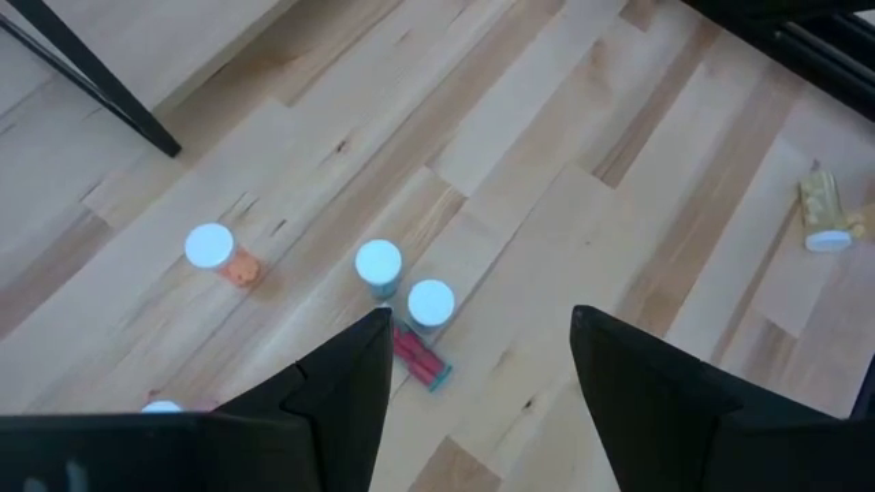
Q: If the orange bottle at pixel [209, 252] stays put, which way does the magenta bottle at pixel [419, 358] go to reach it, right or left?
A: Left
Q: In the image, should the orange bottle at pixel [209, 252] move up or down to reach the magenta bottle at pixel [419, 358]?
A: Down
